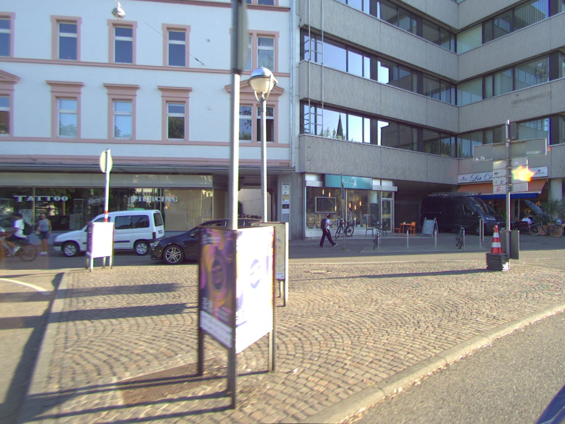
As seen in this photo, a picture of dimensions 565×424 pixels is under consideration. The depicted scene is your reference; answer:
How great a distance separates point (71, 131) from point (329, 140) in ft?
44.7

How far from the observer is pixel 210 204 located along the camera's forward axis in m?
18.9

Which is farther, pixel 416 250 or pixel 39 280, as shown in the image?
pixel 416 250

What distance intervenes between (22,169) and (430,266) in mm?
19315

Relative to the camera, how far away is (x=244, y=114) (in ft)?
9.06

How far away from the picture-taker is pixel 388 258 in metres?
12.0

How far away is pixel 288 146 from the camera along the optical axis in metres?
19.3

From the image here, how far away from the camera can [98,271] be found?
9286mm

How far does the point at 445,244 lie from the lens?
55.7 feet

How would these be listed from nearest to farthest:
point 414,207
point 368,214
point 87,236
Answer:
point 87,236 < point 368,214 < point 414,207

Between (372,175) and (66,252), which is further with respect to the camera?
(372,175)

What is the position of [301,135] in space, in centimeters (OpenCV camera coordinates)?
(106, -405, 1924)

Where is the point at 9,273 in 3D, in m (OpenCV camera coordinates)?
(-7.19, 1.56, 9.57)

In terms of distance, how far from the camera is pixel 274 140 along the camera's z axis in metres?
19.3

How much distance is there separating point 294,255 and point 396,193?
1625cm

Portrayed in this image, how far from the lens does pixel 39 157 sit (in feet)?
59.2

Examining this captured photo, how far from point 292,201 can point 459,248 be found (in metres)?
8.57

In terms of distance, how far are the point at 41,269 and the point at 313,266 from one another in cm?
778

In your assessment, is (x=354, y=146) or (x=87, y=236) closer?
(x=87, y=236)

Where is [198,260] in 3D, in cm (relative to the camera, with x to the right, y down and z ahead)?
(-285, 160, 1217)

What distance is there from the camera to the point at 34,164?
54.9 feet

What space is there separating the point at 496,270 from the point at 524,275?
0.75 metres

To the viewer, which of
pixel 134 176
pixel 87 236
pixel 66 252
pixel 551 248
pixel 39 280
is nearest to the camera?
pixel 39 280
